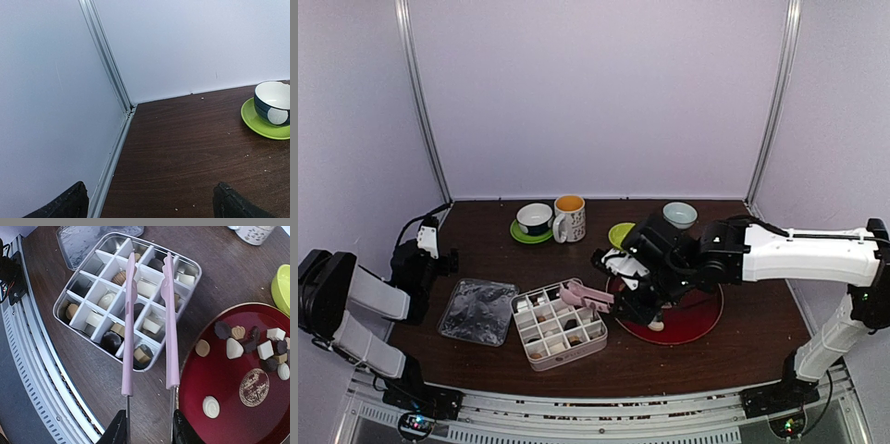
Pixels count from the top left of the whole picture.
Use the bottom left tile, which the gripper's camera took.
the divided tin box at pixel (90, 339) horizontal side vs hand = left
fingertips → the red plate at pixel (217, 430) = 20.9cm
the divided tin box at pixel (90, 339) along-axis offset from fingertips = 12.5cm
